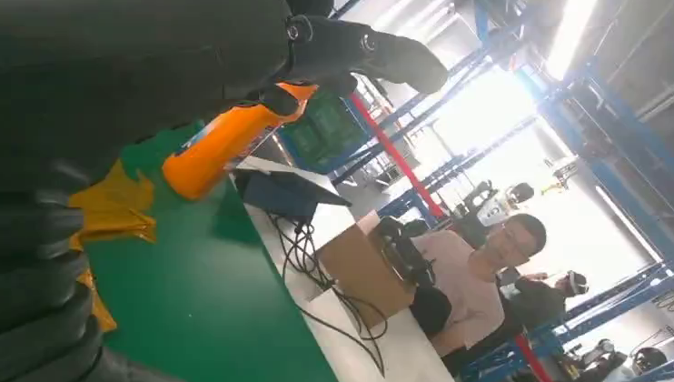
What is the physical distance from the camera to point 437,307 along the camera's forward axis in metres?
1.35

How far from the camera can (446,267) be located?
1.47 metres

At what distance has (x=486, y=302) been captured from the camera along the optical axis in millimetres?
1402

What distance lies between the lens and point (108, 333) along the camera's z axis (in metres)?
0.38

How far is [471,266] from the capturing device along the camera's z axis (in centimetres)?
144.9

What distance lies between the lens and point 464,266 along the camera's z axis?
1.46 metres

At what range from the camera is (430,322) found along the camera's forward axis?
135.6 centimetres
